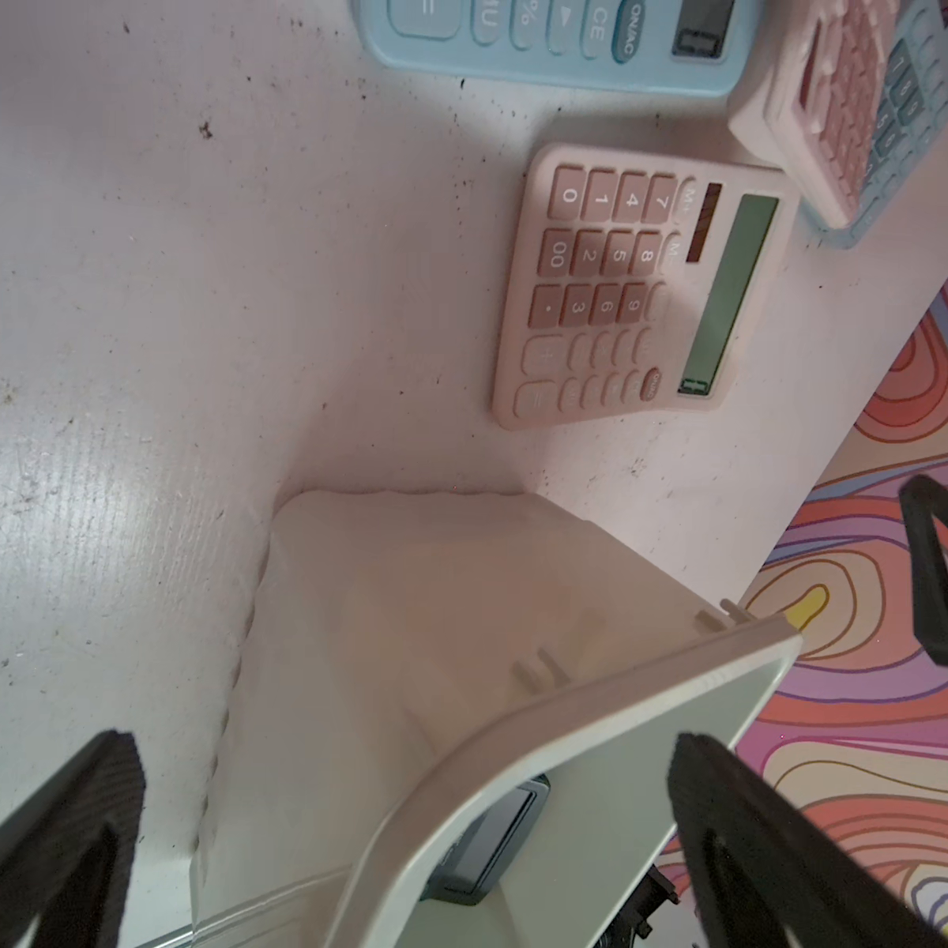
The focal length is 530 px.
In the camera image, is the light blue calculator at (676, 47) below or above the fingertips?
The light blue calculator at (676, 47) appears above the fingertips in the camera image.
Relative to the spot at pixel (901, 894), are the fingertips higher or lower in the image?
In the image, the fingertips appear higher than the spot at pixel (901, 894).
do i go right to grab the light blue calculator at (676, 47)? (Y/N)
Y
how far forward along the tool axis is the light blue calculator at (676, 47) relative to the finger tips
The light blue calculator at (676, 47) is 0.173m ahead.
